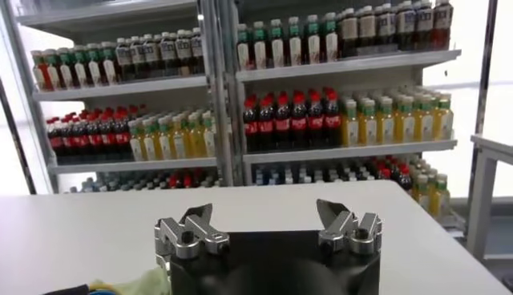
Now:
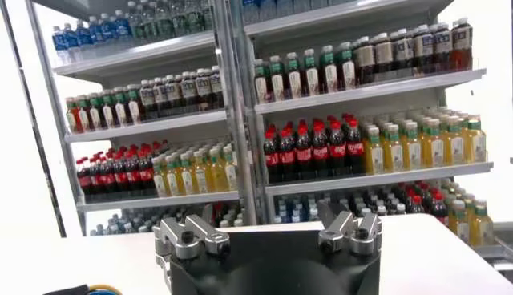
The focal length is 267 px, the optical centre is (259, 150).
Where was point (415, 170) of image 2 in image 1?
[387, 144]
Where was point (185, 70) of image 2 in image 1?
[165, 30]
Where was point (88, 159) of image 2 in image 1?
[59, 120]
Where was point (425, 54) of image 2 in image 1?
[406, 31]
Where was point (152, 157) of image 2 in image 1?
[129, 120]
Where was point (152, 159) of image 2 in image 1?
[129, 123]
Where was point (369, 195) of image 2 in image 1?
[343, 168]
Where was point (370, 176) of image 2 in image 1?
[345, 149]
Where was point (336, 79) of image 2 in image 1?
[318, 51]
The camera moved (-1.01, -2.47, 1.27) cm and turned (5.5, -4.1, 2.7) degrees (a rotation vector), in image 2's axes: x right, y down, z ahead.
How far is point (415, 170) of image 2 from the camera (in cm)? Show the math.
Match in image 1: (387, 144)
Lens distortion: small
With the camera's turn undone = (387, 144) rotated by (-5.5, 4.1, -2.7) degrees = (412, 163)
Parallax in y = 163 - 170 = -7 px, too small to triangulate
Estimated depth: about 104.6 cm
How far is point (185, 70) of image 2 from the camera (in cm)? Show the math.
Match in image 1: (165, 30)
Lens distortion: small
With the camera's turn undone = (165, 30) rotated by (-5.5, 4.1, -2.7) degrees = (184, 66)
Parallax in y = 66 - 70 = -4 px, too small to triangulate
Estimated depth: about 145.9 cm
